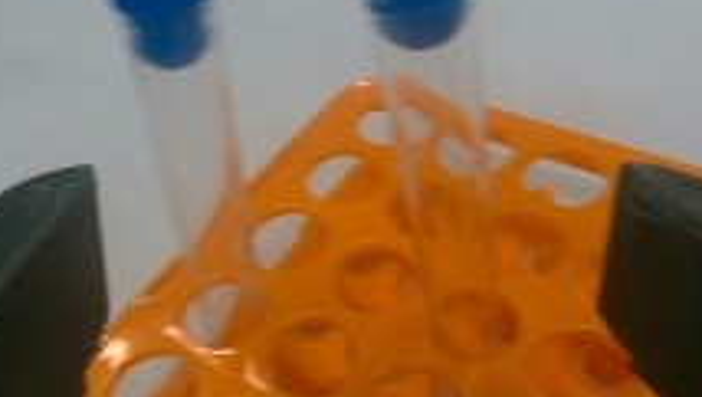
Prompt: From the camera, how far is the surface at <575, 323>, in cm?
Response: 13.7 centimeters.

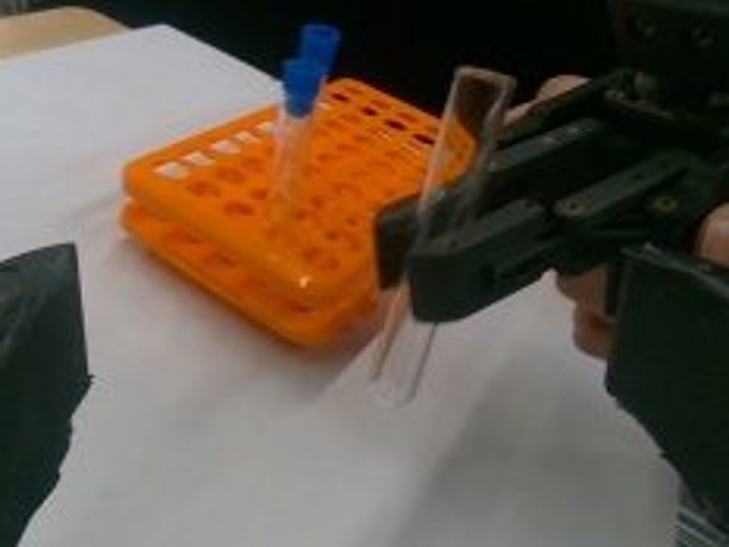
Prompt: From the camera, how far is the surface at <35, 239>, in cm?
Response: 32.4 centimeters.

